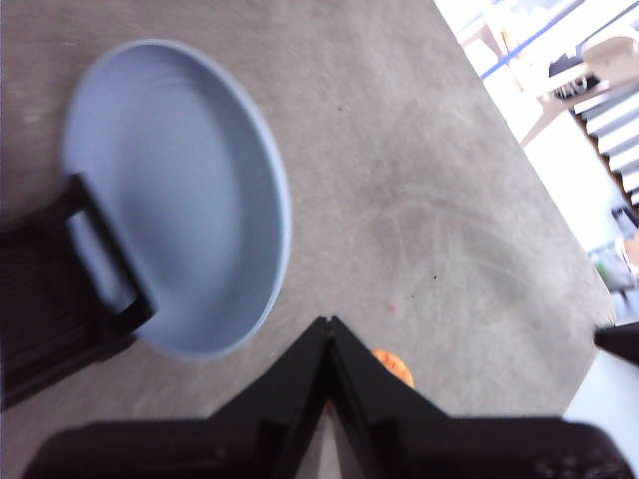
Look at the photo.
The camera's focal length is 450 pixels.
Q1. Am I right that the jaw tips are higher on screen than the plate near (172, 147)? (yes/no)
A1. no

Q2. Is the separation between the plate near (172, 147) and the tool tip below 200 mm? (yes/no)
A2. no

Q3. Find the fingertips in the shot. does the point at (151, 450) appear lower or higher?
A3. lower

